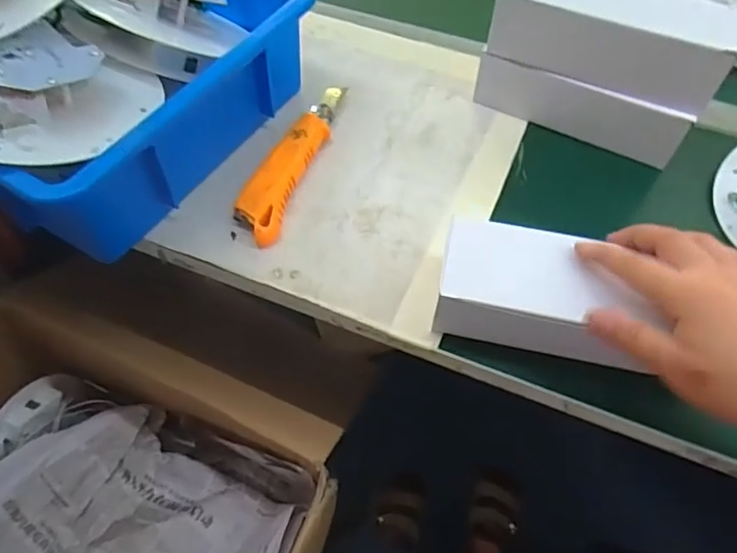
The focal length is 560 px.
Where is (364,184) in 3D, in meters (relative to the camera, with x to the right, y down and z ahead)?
(-0.003, -0.073, 0.447)

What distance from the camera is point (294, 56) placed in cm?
46.8

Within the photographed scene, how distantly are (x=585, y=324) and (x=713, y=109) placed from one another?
337 mm

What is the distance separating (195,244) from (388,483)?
733mm

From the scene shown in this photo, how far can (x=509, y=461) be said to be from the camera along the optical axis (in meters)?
1.059

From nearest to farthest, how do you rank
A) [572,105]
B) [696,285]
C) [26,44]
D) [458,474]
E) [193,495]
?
[696,285] < [26,44] < [572,105] < [193,495] < [458,474]

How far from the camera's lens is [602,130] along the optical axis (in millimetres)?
467

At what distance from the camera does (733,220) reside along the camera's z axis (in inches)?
16.81

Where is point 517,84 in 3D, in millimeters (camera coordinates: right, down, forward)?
(125, -161, 472)

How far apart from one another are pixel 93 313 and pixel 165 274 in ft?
0.253

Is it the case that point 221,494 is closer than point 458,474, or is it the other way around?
point 221,494

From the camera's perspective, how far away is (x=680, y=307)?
29.6cm

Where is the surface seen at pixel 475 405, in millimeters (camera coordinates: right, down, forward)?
(203, 245, 1064)

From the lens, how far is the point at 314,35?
55.0 centimetres

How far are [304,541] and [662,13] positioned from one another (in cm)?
48.3

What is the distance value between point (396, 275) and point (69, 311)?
33.1cm

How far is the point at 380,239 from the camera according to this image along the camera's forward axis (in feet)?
1.379

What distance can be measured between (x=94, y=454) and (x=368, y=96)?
1.474ft

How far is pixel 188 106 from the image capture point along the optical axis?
0.374 metres

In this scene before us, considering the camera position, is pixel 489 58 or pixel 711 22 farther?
pixel 489 58

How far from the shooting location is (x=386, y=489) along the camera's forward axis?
39.59 inches

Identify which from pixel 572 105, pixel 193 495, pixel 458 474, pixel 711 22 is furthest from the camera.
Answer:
pixel 458 474

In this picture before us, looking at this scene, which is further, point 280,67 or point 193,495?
point 193,495
